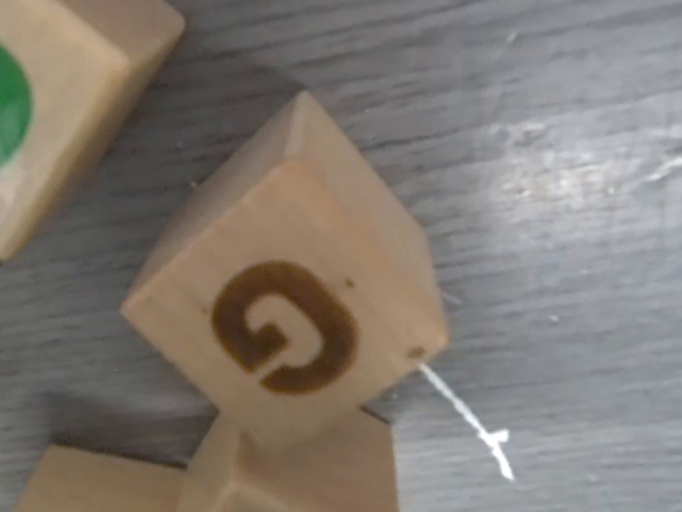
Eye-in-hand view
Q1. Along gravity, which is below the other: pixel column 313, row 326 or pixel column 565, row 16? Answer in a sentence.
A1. Of pixel column 313, row 326 and pixel column 565, row 16, pixel column 565, row 16 is lower.

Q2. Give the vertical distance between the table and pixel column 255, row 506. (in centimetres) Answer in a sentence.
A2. Pixel column 255, row 506 is 2.9 cm above the table.

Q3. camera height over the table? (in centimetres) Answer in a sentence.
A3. The camera is 9.3 cm above the table.

